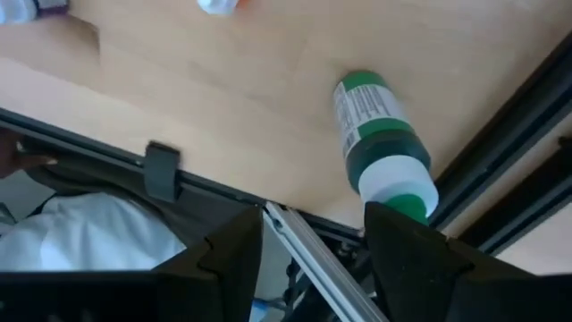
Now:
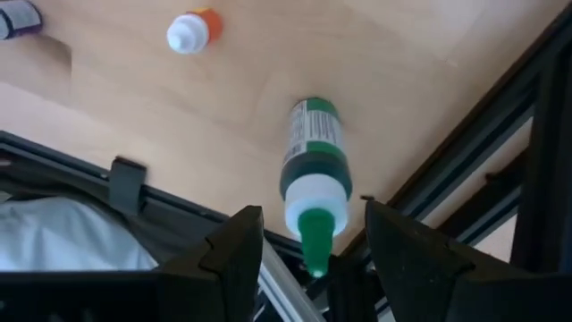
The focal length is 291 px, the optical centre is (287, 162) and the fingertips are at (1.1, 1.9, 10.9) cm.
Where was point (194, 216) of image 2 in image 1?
[231, 200]
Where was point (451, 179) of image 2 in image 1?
[516, 146]
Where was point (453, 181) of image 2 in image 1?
[519, 148]
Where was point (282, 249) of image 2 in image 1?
[326, 233]
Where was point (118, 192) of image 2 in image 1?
[153, 180]
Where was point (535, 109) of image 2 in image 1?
out of view
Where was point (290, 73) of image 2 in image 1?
[328, 39]
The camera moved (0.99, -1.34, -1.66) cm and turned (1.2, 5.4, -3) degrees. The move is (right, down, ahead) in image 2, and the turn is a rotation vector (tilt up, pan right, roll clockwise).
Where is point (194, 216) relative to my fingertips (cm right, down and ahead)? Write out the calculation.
Match in image 1: (231, 200)
Lens distortion: small, but the point shifts too little to triangulate reliably
Estimated depth ≈ 27.0 cm
Right of the camera = (x - centre x) · depth / focal length = (194 - 287) · 27.0 / 291 = -8.6 cm
Down from the camera = (y - centre y) · depth / focal length = (216 - 162) · 27.0 / 291 = 5.0 cm
From the fingertips = (right, down, depth) - fingertips = (-8.6, 5.0, 27.0) - (1.1, 1.9, 10.9) = (-9.7, 3.1, 16.1) cm
Between the fingers? no
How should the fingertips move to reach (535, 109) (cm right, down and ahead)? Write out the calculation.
Match in image 1: out of view, so can't triangulate
Estimated depth ≈ 18.0 cm
Right of the camera ≈ 15.6 cm
Down from the camera ≈ -3.3 cm
From the fingertips = (right, down, depth) - fingertips = (15.6, -3.3, 18.0) - (1.1, 1.9, 10.9) = (14.5, -5.2, 7.1) cm
Between the fingers? no
